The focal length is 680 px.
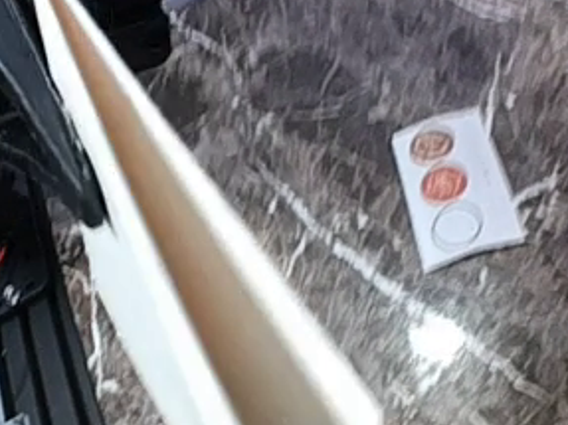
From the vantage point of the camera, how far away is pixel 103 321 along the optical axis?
48.2 centimetres

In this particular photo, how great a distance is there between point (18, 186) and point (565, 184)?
0.455 m

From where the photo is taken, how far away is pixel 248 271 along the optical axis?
0.093 metres

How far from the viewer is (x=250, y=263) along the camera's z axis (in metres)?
0.093

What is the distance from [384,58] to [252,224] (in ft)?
0.576

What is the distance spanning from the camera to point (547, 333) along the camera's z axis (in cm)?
36.3

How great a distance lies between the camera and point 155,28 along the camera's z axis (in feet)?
0.712

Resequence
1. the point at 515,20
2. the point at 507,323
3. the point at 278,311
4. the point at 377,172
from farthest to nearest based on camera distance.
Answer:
the point at 515,20
the point at 377,172
the point at 507,323
the point at 278,311

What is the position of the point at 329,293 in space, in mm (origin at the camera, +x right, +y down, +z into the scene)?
(29, 52, 431)

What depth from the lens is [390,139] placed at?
1.592 ft

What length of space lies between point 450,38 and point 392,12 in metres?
0.065

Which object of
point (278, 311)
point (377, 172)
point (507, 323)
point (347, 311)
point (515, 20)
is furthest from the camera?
point (515, 20)

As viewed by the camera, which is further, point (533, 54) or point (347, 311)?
point (533, 54)

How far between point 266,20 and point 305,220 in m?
0.242

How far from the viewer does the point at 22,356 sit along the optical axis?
1.598 ft

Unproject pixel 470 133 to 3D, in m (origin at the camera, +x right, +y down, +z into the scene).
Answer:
(0.130, -0.054, 0.458)

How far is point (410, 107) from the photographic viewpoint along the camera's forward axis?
0.495 meters

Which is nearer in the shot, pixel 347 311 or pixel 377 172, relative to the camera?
pixel 347 311

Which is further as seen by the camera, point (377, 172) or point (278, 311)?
point (377, 172)

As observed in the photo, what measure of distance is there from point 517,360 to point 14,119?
29.8cm

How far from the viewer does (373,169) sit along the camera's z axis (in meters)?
0.476

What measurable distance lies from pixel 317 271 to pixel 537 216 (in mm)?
146

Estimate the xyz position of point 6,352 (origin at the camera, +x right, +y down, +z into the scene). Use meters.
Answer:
(-0.216, 0.113, 0.496)
